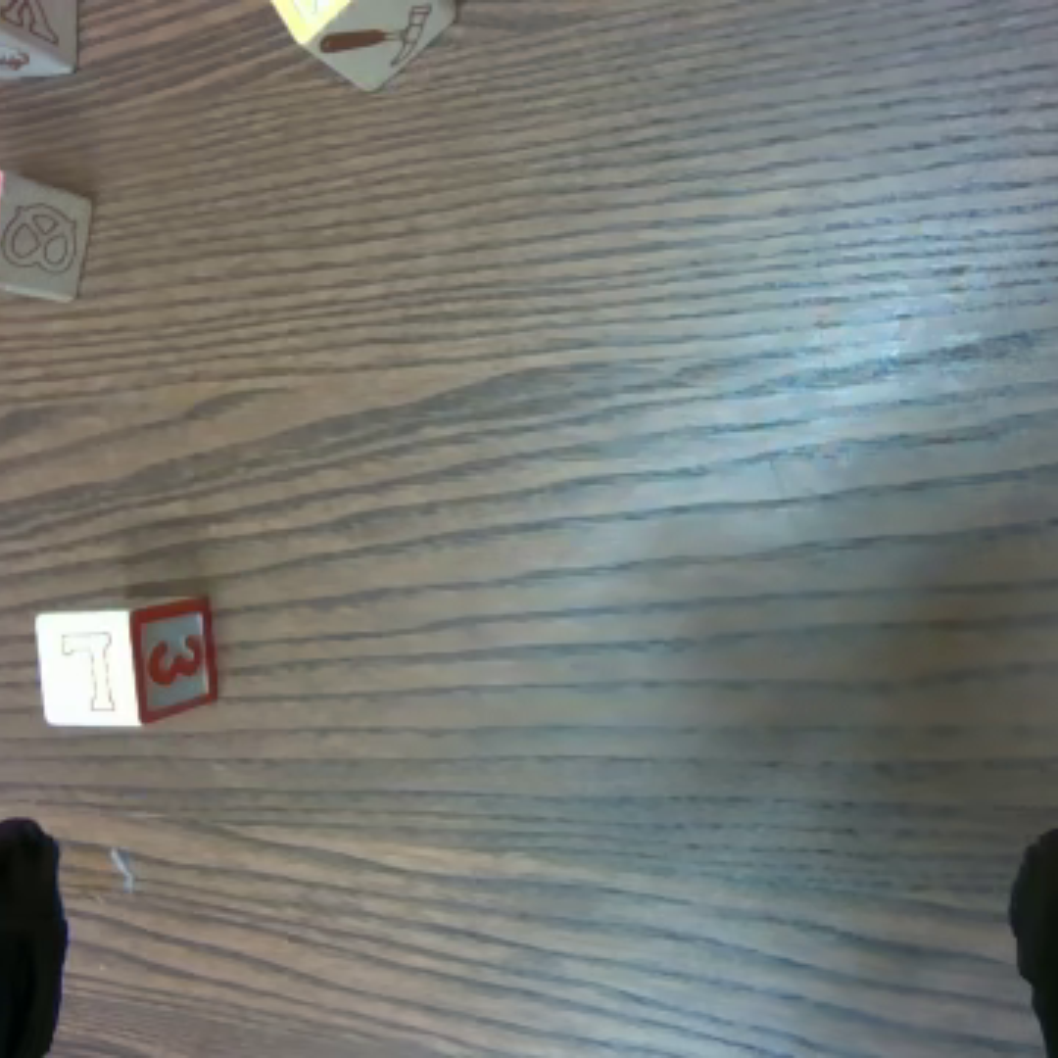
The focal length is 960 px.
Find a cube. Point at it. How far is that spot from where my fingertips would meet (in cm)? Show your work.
Where the fingertips would meet: at (559, 875), depth ≈ 9.5 cm
Cube: at (130, 659), depth ≈ 23.4 cm
Forward = object depth - fingertip depth = 23.4 - 9.5 = 13.9 cm
Right of the fingertips ≈ -10.6 cm
Down from the fingertips ≈ -0.2 cm
Total distance = √(forward² + right² + down²) = √(13.9² + (-10.6)² + (-0.2)²) = 17.5 cm
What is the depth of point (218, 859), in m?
0.267
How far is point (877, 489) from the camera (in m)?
0.205
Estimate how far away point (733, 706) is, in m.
0.217
